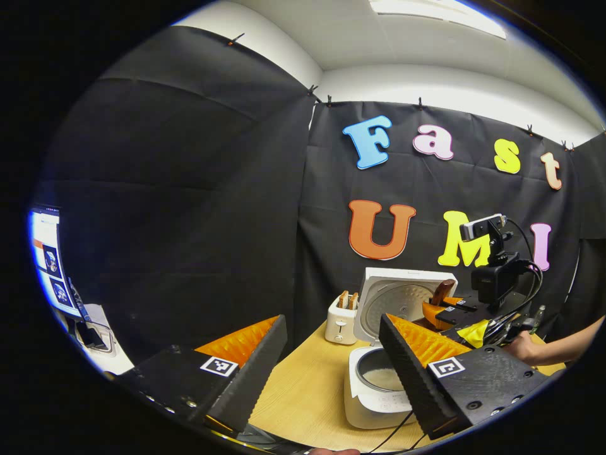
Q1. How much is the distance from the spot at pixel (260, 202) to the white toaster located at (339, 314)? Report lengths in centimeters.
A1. ~55.3 cm.

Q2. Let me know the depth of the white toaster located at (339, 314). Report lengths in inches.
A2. ~23.1 in.

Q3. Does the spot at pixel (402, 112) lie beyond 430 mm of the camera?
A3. Yep.

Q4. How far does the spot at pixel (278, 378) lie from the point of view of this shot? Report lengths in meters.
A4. ~0.401 m.

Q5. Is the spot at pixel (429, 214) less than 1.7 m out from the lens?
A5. Yep.

